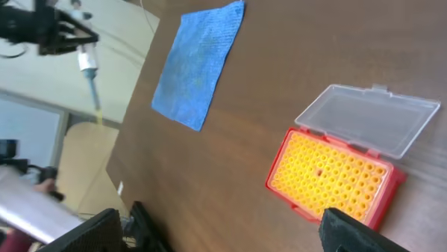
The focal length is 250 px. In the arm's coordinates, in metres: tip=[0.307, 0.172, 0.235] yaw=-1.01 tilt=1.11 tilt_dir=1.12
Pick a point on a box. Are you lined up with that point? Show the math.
Box: pixel (334, 176)
Where the gripper would land if lowered vertically: (376, 225)
Offset right in the image ≈ -0.028 m
Offset up in the image ≈ 0.048 m
Image right, in the arm's axes = (cos(yaw), sin(yaw)) = (cos(-1.01), sin(-1.01)) = (0.532, -0.847)
Image up, in the arm's axes = (-sin(yaw), cos(yaw)) = (0.847, 0.532)
Move = offset right · image right + offset up · image up = -0.028 · (0.532, -0.847) + 0.048 · (0.847, 0.532) = (0.026, 0.049) m
New position = tip + move = (0.307, 0.172) + (0.026, 0.049) = (0.333, 0.221) m
Distance to move = √(0.026² + 0.049²) = 0.055 m
Lined up (within 0.02 m)? 0.055 ≥ 0.02, so no
